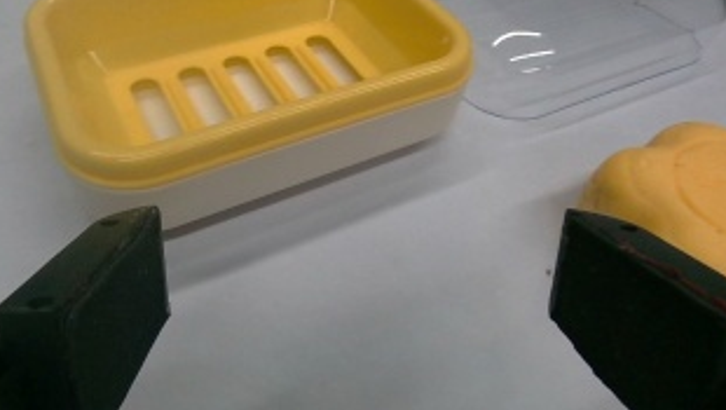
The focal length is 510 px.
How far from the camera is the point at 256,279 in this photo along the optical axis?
143mm

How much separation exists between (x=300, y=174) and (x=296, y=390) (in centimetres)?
6.1

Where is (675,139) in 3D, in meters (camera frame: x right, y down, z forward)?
(0.089, -0.019, 0.156)

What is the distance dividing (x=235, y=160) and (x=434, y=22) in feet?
0.284

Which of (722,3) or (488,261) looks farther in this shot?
(722,3)

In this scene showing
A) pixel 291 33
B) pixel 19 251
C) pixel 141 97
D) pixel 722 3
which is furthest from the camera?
pixel 722 3

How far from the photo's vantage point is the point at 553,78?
0.221 m

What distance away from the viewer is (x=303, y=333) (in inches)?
5.30

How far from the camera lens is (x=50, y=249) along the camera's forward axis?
0.139m

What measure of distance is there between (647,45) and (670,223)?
0.146 meters

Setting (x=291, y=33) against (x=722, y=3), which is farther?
(x=722, y=3)

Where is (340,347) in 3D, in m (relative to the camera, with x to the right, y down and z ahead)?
(-0.006, 0.038, 0.134)

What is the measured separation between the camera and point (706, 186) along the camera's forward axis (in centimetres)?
14.0

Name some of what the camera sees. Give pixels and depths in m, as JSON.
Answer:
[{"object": "orange flower-shaped soap", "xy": [713, 195], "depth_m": 0.138}, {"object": "yellow soap dish", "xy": [247, 76], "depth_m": 0.189}]

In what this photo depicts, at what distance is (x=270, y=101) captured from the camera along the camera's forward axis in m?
0.182

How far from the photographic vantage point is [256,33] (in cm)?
19.7

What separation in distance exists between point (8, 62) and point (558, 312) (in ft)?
0.694

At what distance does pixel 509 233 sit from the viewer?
166mm
